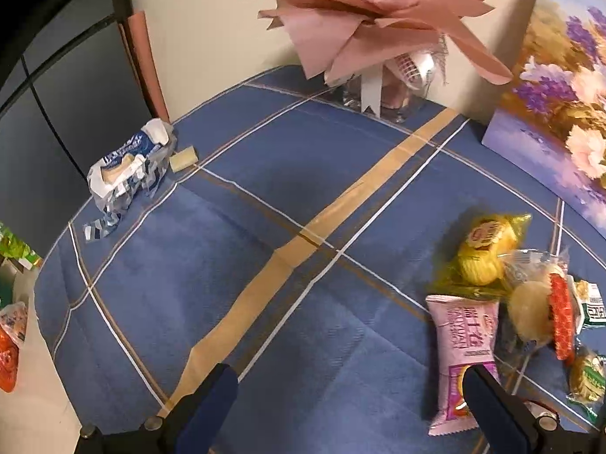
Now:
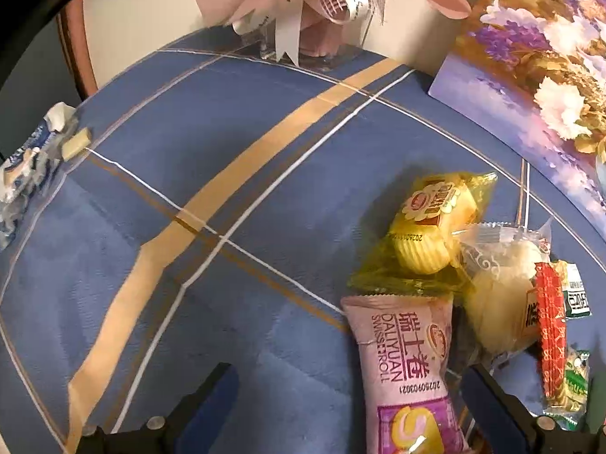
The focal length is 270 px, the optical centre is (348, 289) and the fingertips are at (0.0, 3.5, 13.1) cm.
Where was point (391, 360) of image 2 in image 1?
[459, 334]
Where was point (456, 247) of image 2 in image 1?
[501, 266]
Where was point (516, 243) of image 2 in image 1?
[542, 264]
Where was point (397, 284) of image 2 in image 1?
[461, 290]
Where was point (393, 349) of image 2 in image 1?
[460, 327]
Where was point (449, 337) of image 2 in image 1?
[496, 324]
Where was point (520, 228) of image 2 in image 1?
[545, 253]
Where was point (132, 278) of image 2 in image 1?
[263, 273]
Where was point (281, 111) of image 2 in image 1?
[371, 159]
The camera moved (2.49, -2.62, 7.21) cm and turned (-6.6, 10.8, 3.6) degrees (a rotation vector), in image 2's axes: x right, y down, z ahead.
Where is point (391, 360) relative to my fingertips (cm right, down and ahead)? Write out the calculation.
Match in image 1: (459, 334)
Lens distortion: small
Corrected for the turn = (459, 334) rotated by (6.6, -10.8, -3.6) degrees = (404, 296)
Shift in y = 296 − 360 = -64 px
Pixels from centre = 296 − 289 = 7 px
Depth = (focal length × move down − pixels from centre × move ahead) ÷ shift = (270 × (-2.62) − 7 × 7.21) ÷ (-64) = (-707.4 − 50.47) ÷ (-64) = -757.87 ÷ (-64) = 11.8 cm
Right of the camera = (x − centre x) × depth ÷ focal length = (391 − 348) × 11.8 ÷ 270 = 1.9 cm
Down from the camera = (y − centre y) × depth ÷ focal length = (360 − 289) × 11.8 ÷ 270 = 3.1 cm
From the fingertips = (right, down, depth) − fingertips = (1.9, 3.1, 11.8) − (0.0, 3.5, 13.1) = (1.9, -0.4, -1.3) cm
Between the fingers? yes
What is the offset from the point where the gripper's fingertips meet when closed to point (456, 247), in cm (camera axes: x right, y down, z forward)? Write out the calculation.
Match in image 1: (501, 266)
Lens distortion: too large to triangulate
Depth ≈ 13.9 cm
Right of the camera ≈ 5.9 cm
Down from the camera ≈ -2.3 cm
From the fingertips = (right, down, depth) − fingertips = (5.9, -2.3, 13.9) − (0.0, 3.5, 13.1) = (5.9, -5.8, 0.8) cm
Between the fingers? no
